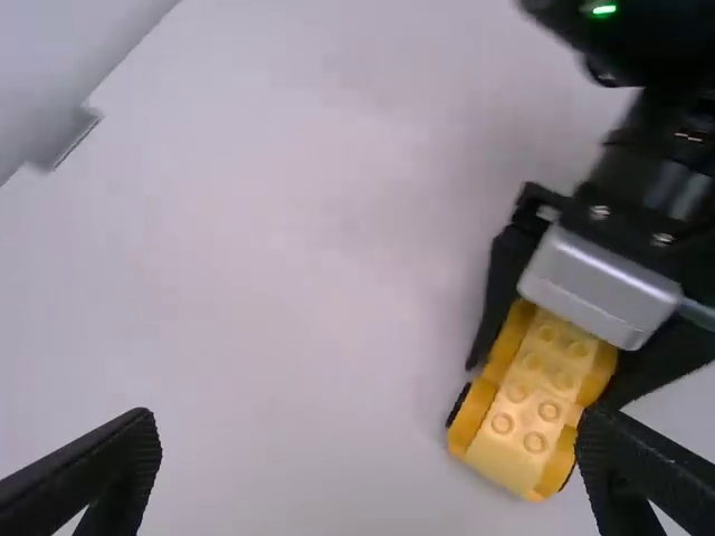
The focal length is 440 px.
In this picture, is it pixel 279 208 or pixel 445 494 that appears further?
pixel 279 208

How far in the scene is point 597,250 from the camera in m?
0.147

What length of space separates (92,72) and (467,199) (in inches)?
14.00

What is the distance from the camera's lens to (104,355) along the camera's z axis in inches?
11.04

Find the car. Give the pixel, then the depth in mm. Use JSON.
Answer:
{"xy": [535, 408], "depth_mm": 201}

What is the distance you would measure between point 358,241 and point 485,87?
15.7cm

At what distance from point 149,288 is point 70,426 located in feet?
0.311

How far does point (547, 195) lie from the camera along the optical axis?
19.4 cm

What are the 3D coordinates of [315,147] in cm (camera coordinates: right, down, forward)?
(-3.8, -9.2, 32.4)

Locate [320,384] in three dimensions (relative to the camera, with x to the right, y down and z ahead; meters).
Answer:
(-0.028, 0.066, 0.257)

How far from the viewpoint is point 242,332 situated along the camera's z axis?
0.275 meters

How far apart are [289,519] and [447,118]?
0.279 metres

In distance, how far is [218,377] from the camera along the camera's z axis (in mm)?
266

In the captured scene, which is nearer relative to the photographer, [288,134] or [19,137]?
[288,134]

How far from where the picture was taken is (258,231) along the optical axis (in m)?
0.302

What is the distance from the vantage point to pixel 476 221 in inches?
11.23

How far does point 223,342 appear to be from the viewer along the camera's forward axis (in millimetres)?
274

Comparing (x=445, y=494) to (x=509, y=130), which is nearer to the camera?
(x=445, y=494)
